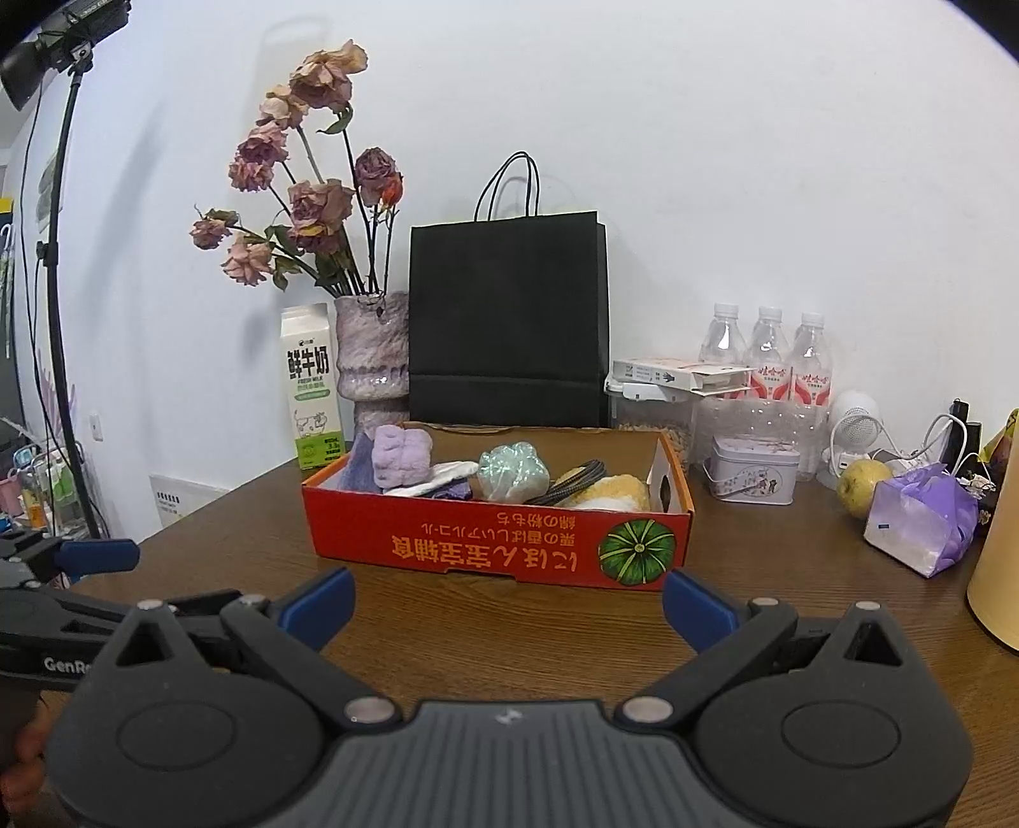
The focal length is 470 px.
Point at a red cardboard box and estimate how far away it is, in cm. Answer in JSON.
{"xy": [497, 551], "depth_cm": 36.4}
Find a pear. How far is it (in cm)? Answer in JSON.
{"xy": [861, 487], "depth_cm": 41.2}
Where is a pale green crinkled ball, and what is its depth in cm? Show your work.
Location: (513, 471)
Endpoints: (480, 487), (541, 461)
Apparent size = sqrt((541 - 480)**2 + (487 - 461)**2) = 66 px
Physical size ~ 6.0 cm
Distance = focal length * physical size / apparent size = 470 * 6.0 / 66 = 42.7 cm
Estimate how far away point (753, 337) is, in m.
0.557
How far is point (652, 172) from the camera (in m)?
0.532
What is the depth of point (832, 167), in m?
0.442
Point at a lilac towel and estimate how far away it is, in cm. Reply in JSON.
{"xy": [402, 455], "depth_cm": 43.5}
